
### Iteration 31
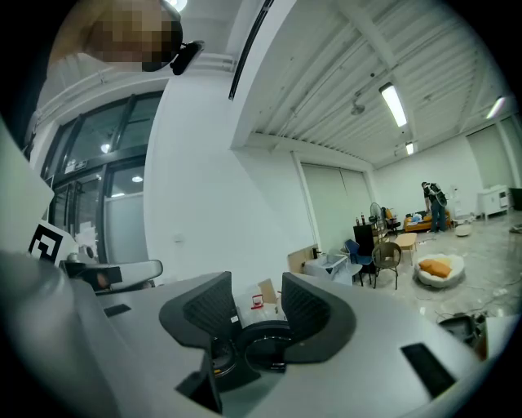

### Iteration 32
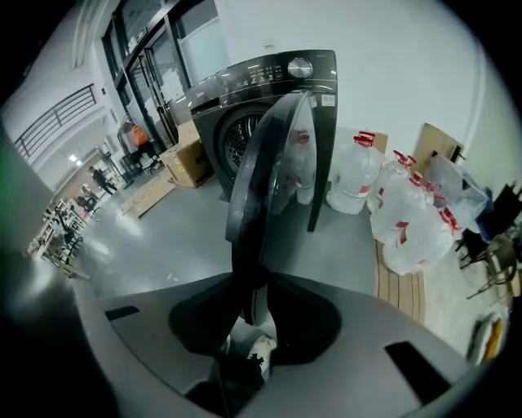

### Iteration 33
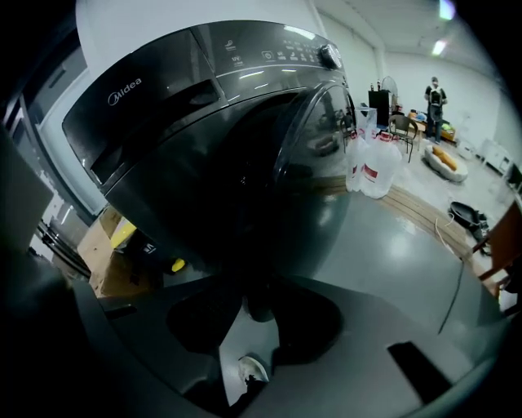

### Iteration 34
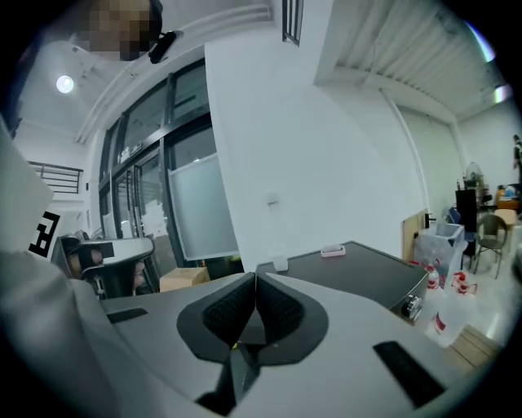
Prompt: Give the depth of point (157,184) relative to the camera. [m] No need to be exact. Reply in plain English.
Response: Around 1.4 meters.

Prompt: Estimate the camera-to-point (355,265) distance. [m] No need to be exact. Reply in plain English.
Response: Looks like 0.4 meters.

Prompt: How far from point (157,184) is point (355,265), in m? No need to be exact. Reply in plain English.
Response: Just about 2.1 meters.

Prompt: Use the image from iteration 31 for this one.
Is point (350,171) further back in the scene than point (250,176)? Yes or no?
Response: yes

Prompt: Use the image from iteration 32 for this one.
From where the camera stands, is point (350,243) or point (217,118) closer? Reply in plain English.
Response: Looks like point (217,118).

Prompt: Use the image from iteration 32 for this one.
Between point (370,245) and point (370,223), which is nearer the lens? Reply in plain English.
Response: The closer one is point (370,245).

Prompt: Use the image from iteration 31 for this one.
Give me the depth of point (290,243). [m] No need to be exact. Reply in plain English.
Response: 1.6 meters or so.

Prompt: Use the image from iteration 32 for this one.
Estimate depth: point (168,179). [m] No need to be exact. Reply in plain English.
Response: Around 1.7 meters.

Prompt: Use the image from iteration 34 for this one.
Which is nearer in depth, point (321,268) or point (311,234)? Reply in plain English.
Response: That would be point (321,268).

